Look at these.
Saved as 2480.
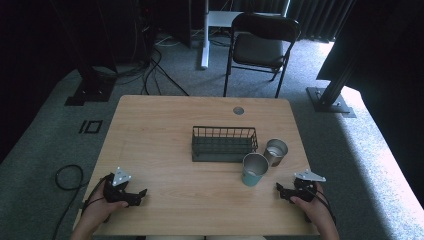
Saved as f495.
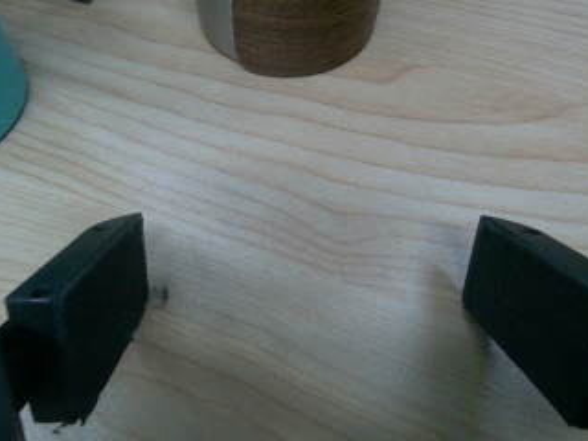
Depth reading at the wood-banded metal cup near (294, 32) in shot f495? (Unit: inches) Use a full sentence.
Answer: In camera coordinates, the wood-banded metal cup near (294, 32) in shot f495 has a depth of 4.8 inches.
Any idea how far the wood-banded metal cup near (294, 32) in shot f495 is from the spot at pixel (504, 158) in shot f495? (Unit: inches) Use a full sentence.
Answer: The wood-banded metal cup near (294, 32) in shot f495 and the spot at pixel (504, 158) in shot f495 sit about 3.0 inches from each other.
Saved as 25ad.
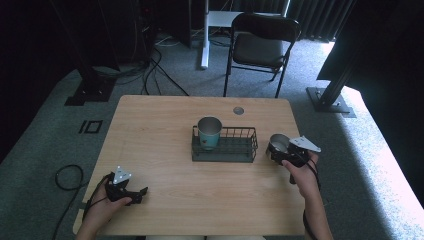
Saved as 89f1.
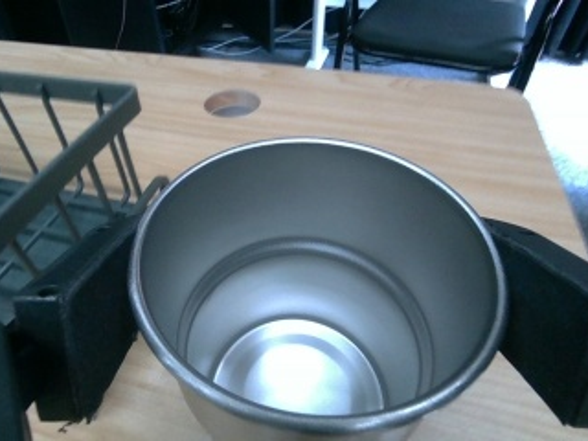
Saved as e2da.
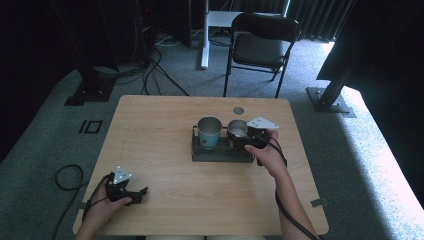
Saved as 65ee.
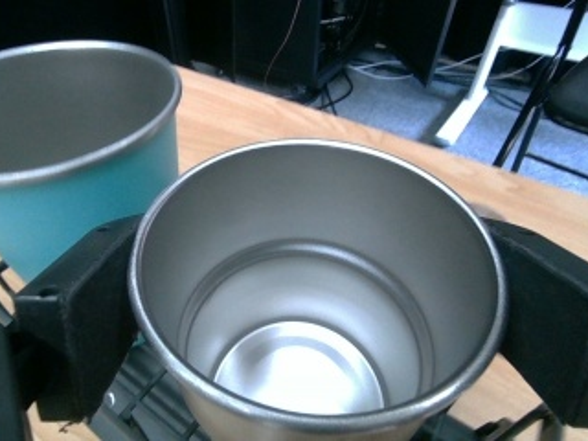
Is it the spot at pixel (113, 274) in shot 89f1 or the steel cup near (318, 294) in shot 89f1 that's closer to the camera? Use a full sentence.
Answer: Between the spot at pixel (113, 274) in shot 89f1 and the steel cup near (318, 294) in shot 89f1, the lens is nearest to the spot at pixel (113, 274) in shot 89f1.
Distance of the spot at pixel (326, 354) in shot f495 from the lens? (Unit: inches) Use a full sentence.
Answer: The camera sees the spot at pixel (326, 354) in shot f495 at a depth of 3.9 inches.
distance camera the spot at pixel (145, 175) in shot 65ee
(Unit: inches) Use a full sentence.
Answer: The z-distance from the camera to the spot at pixel (145, 175) in shot 65ee is 4.7 inches.
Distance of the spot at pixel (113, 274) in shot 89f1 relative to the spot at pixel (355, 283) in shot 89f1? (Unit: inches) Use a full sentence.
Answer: Between the spot at pixel (355, 283) in shot 89f1 and the spot at pixel (113, 274) in shot 89f1, the distance is 3.1 inches.
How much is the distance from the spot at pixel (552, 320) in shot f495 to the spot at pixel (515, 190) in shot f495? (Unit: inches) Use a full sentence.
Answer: From the spot at pixel (552, 320) in shot f495 to the spot at pixel (515, 190) in shot f495 it is 2.5 inches.
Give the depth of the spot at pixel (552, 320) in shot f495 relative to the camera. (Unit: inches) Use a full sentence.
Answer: The z-distance from the camera to the spot at pixel (552, 320) in shot f495 is 2.8 inches.
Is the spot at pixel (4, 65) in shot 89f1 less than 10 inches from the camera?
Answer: No.
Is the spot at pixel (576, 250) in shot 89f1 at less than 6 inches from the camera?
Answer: No.
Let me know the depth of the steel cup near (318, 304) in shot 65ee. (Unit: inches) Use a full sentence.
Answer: The steel cup near (318, 304) in shot 65ee sits 5.4 inches from the camera.
